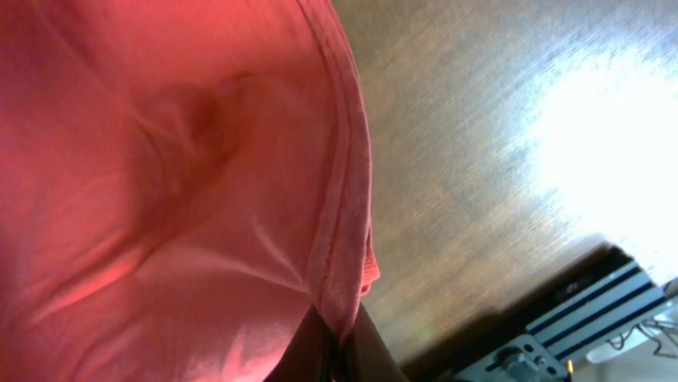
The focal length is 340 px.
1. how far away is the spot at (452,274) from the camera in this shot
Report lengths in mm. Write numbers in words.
three hundred ten millimetres
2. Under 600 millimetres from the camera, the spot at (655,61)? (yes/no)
yes
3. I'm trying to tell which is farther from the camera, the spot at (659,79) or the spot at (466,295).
the spot at (466,295)
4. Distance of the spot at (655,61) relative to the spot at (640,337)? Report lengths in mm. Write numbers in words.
two hundred thirty-eight millimetres
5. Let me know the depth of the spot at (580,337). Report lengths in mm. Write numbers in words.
three hundred two millimetres
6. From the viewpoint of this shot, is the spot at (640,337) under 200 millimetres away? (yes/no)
no
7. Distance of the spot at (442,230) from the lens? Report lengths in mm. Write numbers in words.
two hundred ninety-five millimetres
